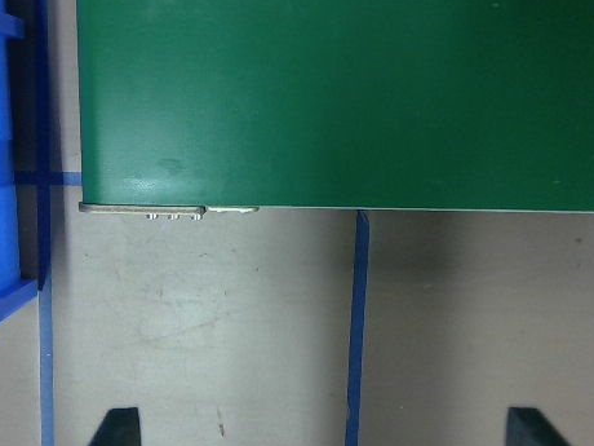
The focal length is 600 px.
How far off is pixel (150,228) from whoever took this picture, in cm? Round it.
45
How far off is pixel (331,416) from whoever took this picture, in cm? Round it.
47
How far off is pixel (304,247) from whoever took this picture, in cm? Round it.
45
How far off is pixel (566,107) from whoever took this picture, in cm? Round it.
37
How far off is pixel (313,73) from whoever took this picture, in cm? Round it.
36
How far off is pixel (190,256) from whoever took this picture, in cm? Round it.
45
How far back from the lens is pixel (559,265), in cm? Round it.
45
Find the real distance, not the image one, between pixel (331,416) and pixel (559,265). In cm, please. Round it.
21
